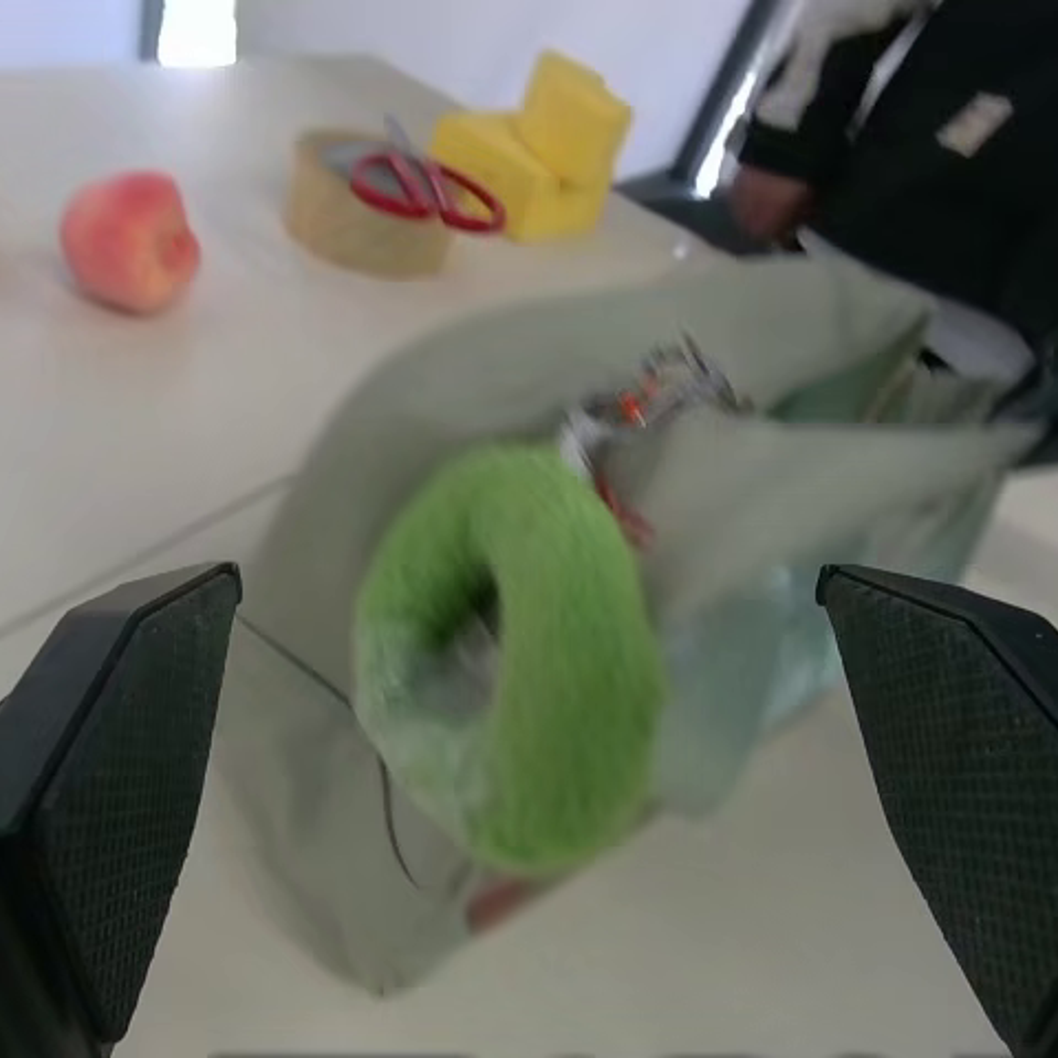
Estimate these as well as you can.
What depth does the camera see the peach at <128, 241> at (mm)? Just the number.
370
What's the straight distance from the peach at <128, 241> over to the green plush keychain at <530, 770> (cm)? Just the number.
33.4
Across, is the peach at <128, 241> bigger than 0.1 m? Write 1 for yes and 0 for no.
0
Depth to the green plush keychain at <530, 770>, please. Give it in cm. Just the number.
11.2
